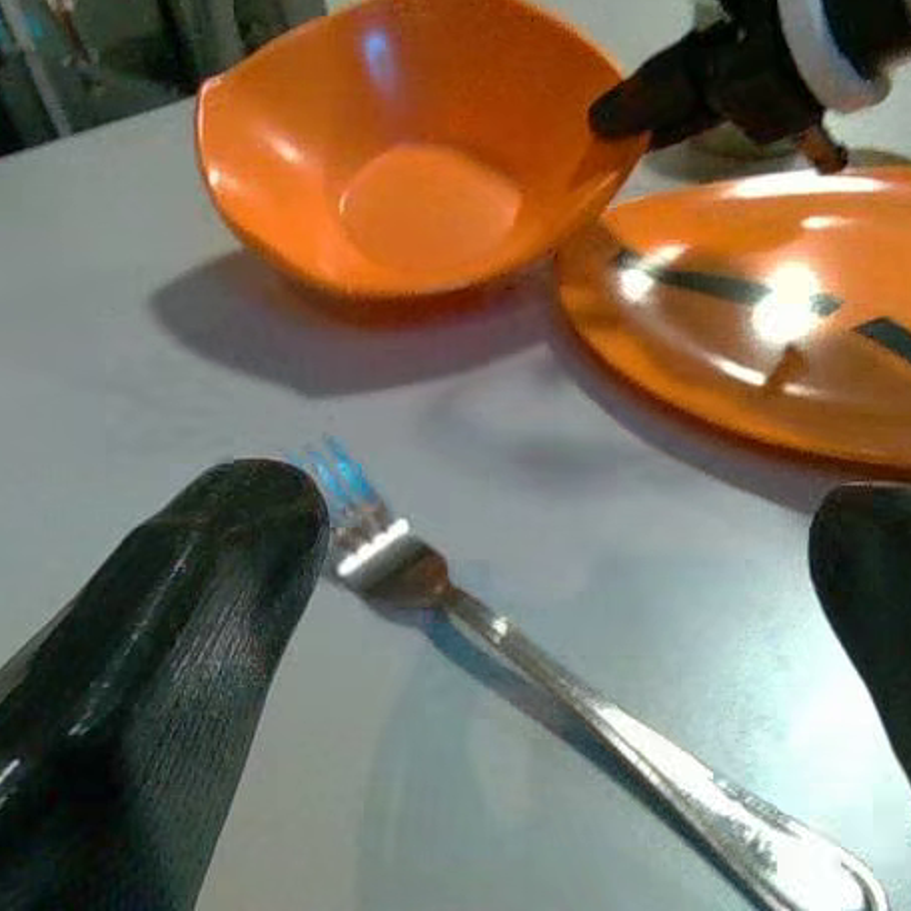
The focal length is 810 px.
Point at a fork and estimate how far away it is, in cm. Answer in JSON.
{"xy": [784, 862], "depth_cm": 16.7}
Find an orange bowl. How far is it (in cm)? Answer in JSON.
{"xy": [398, 150], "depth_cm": 42.1}
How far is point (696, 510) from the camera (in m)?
0.248
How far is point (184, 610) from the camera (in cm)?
6.7
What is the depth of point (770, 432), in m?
0.258
